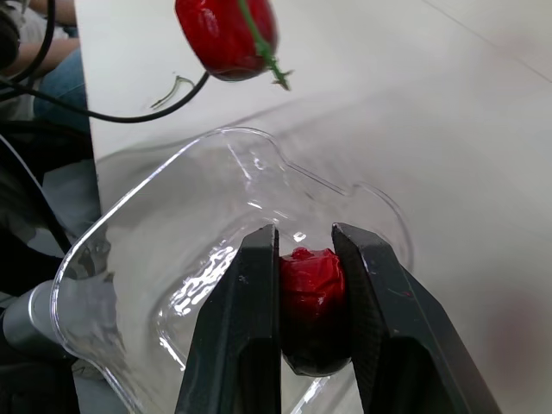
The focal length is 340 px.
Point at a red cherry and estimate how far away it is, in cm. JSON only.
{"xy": [313, 295], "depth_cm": 7.3}
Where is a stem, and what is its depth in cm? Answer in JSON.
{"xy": [263, 47], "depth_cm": 9.2}
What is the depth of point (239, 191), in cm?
27.7
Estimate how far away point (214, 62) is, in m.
0.10
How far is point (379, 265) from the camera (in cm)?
7.0
